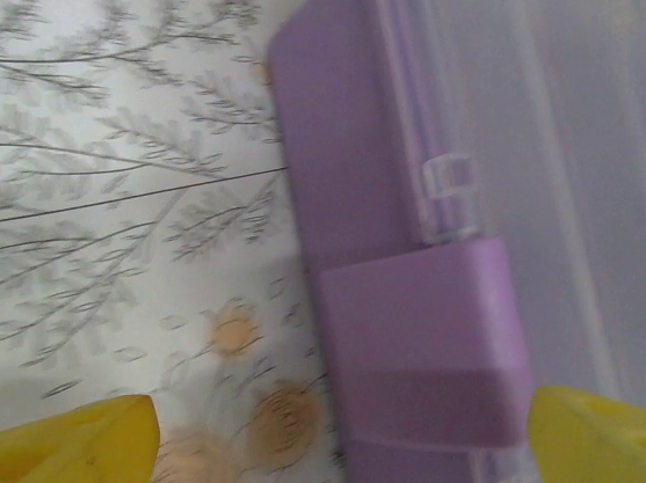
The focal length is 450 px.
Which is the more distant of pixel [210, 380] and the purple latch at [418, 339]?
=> Pixel [210, 380], it's more distant.
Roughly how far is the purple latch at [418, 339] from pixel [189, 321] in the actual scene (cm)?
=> Roughly 7.4 cm.
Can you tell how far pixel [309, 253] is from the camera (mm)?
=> Approximately 168 mm.
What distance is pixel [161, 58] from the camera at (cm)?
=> Close to 15.6 cm.
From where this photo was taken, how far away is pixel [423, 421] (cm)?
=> I'd estimate 11.2 cm.
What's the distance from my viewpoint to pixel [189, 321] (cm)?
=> About 14.5 cm from the camera.
